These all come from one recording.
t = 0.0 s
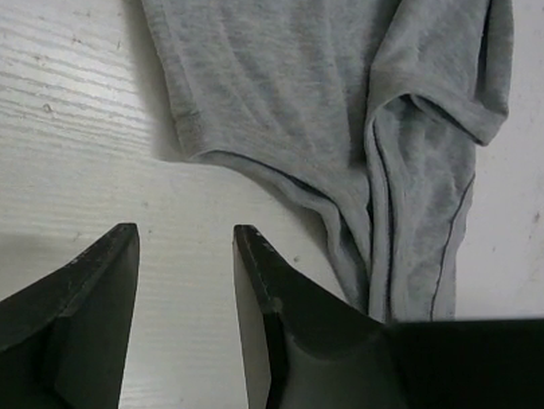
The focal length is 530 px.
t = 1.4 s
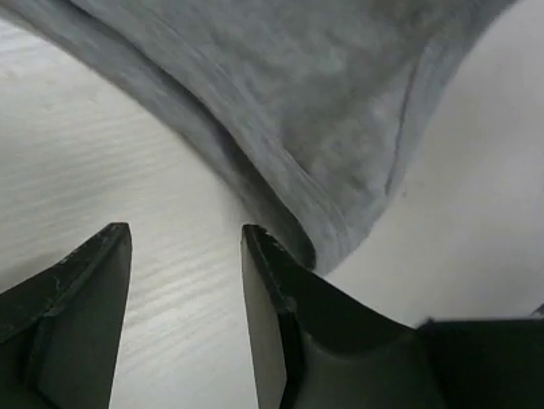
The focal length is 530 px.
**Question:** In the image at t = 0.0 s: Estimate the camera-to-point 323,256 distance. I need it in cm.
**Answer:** Looks like 26.5 cm.

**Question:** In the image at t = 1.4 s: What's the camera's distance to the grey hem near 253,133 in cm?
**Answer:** Its depth is about 21.0 cm.

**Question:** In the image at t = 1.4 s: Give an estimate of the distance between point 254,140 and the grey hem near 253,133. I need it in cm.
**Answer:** Close to 0.3 cm.

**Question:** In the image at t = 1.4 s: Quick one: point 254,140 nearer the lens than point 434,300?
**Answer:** yes

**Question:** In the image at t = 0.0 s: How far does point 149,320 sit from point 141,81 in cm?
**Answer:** It's about 9.1 cm.

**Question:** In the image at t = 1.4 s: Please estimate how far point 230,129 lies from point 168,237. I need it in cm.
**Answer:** ~4.8 cm

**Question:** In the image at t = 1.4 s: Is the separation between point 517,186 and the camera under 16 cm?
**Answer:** no

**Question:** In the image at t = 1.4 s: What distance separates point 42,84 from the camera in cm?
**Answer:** Maybe 16.1 cm.

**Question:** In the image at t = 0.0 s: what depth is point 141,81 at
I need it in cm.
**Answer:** I'd estimate 18.9 cm.

